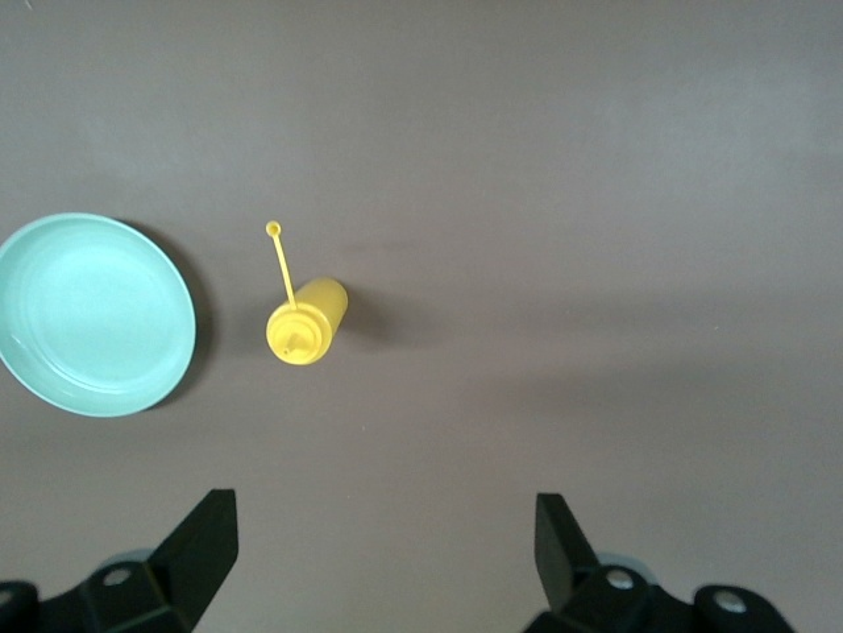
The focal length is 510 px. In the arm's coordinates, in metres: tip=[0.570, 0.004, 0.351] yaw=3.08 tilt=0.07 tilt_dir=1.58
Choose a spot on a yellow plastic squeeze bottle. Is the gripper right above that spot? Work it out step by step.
Yellow plastic squeeze bottle: at (303, 326)
Where the gripper would land: (408, 312)
Gap right in the picture ≈ -0.072 m
Gap up in the picture ≈ 0.018 m, after correcting for the viewing angle (in raw pixels, the point is below the landing spot)
Picture right, in the arm's axes = (cos(yaw), sin(yaw)) = (cos(3.08), sin(3.08)) = (-0.998, 0.062)
Picture up, in the arm's axes = (-sin(yaw), cos(yaw)) = (-0.062, -0.998)
Move = gap right · picture right + gap up · picture up = -0.072 · (-0.998, 0.062) + 0.018 · (-0.062, -0.998) = (0.071, -0.022) m
New position = tip + move = (0.570, 0.004) + (0.071, -0.022) = (0.641, -0.018) m
Distance to move = √(0.071² + (-0.022)²) = 0.074 m
Lined up (within 0.02 m)? 0.074 ≥ 0.02, so no
